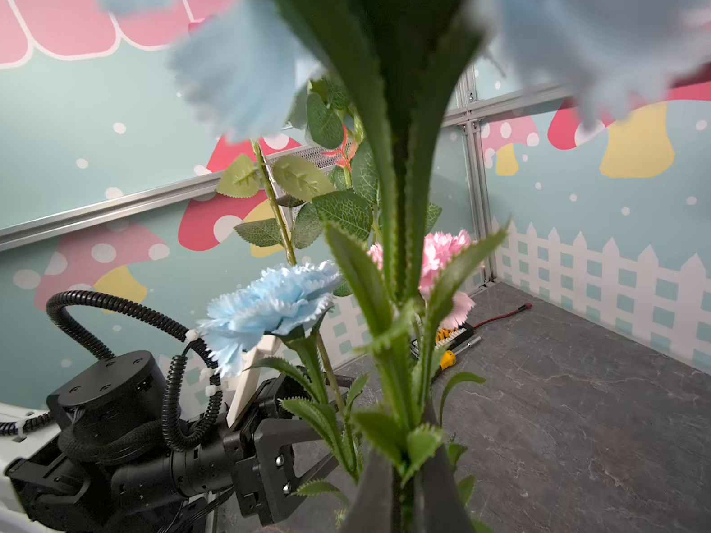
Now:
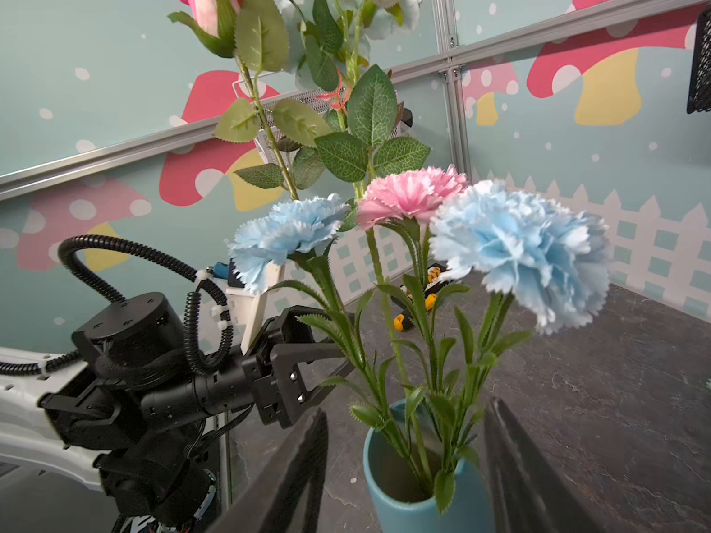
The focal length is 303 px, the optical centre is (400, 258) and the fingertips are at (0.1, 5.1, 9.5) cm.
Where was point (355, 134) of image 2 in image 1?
[359, 192]
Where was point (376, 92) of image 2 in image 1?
[383, 148]
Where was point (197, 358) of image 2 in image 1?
[174, 433]
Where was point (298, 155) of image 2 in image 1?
[301, 210]
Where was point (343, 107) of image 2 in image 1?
[348, 163]
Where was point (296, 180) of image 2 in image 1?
[296, 238]
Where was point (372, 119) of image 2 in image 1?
[378, 177]
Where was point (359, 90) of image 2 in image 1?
[365, 147]
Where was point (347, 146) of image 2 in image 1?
[349, 205]
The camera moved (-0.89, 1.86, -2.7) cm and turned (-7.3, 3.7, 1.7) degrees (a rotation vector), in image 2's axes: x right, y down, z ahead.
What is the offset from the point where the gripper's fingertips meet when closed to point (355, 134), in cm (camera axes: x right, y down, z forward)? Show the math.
Same point in image 1: (359, 192)
Lens distortion: small
With the camera's turn undone = (359, 192) rotated by (7.3, -3.7, -1.7) degrees = (334, 151)
Shift in x = 334 - 355 = -21 px
Pixels from centre = 334 - 400 = -66 px
Depth = (focal length · move right - pixels from centre · move ahead) / shift = (303 · (-0.89) - (-66) · (-2.7)) / (-21) = (-269.67 - 178.2) / (-21) = -447.87 / (-21) = 21.3 cm
Right of the camera ≈ -3.1 cm
Down from the camera ≈ -8.1 cm
From the fingertips = (right, down, depth) - fingertips = (-3.1, -8.1, 21.3) - (0.1, 5.1, 9.5) = (-3.2, -13.2, 11.8) cm
Would closing now pinch that exact spot? no
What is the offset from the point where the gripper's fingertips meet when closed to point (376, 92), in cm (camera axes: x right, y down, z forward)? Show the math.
Same point in image 1: (383, 148)
Lens distortion: small
With the camera's turn undone = (383, 148) rotated by (7.3, -3.7, -1.7) degrees = (358, 102)
Shift in x = 358 - 376 = -18 px
Pixels from centre = 358 - 400 = -42 px
Depth = (focal length · move right - pixels from centre · move ahead) / shift = (303 · (-0.89) - (-42) · (-2.7)) / (-18) = (-269.67 - 113.4) / (-18) = -383.07 / (-18) = 21.3 cm
Right of the camera ≈ -1.7 cm
Down from the camera ≈ -10.9 cm
From the fingertips = (right, down, depth) - fingertips = (-1.7, -10.9, 21.3) - (0.1, 5.1, 9.5) = (-1.8, -16.0, 11.8) cm
Would closing now pinch that exact spot? no
